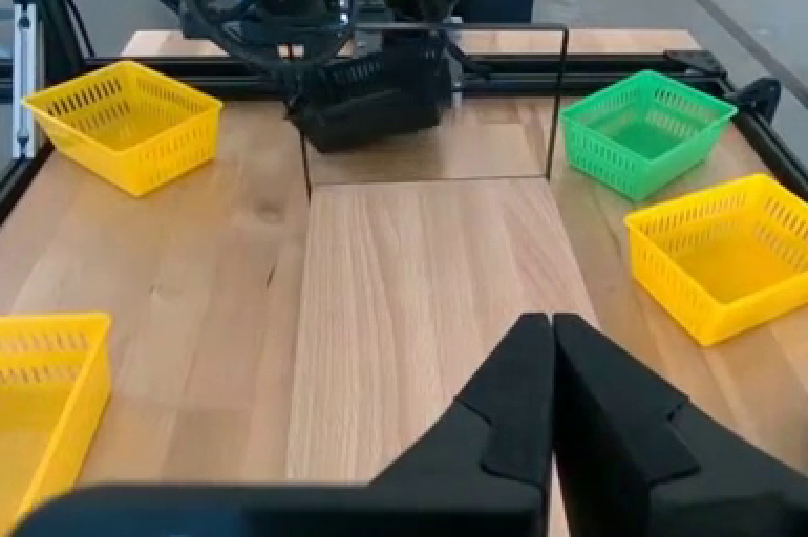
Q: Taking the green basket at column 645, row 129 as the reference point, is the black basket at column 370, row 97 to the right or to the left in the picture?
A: left
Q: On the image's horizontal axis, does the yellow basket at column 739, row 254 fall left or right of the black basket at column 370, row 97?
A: right
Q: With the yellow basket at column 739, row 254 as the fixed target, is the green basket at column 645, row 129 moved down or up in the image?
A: down
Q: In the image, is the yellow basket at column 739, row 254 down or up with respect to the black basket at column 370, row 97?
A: down
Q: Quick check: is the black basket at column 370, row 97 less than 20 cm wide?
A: yes
